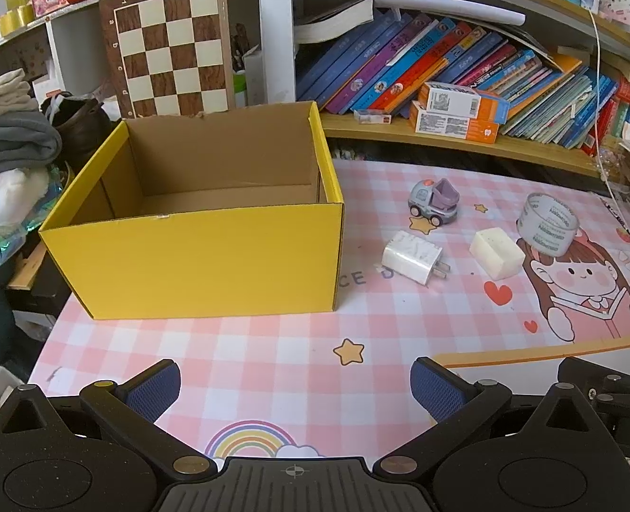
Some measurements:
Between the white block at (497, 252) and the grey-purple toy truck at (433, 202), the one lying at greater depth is the grey-purple toy truck.
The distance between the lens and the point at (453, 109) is 19.5 in.
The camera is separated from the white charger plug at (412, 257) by 13.2 in.
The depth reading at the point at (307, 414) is 9.7 in.
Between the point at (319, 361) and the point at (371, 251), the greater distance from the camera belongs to the point at (371, 251).
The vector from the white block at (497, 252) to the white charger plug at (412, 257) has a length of 4.0 in.
